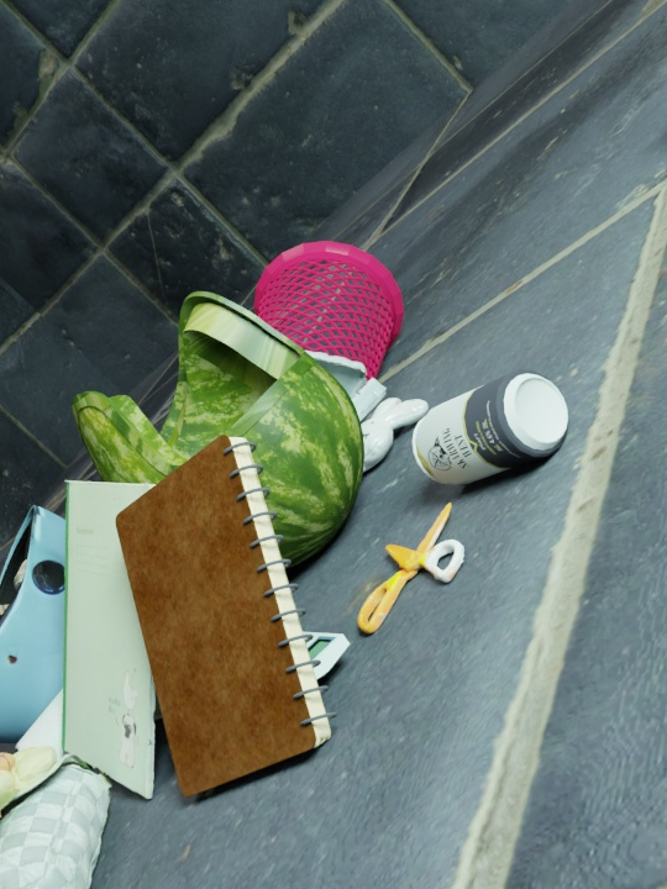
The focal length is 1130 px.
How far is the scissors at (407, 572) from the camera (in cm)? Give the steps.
Edge pixels: (449, 503), (358, 629)
Actual span parallel to the image plane ≈ 11.4 cm
Apparent span = √((449 - 358)² + (629 - 503)²) = 155 px
Depth = focal length × actual span / apparent span = 1130 × 11.4 / 155 = 83.1 cm
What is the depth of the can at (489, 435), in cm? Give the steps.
Edge pixels: (414, 455), (566, 404)
Actual span parallel to the image plane ≈ 12.0 cm
Apparent span = √((566 - 414)² + (455 - 404)²) = 160 px
Depth = focal length × actual span / apparent span = 1130 × 12.0 / 160 = 84.8 cm
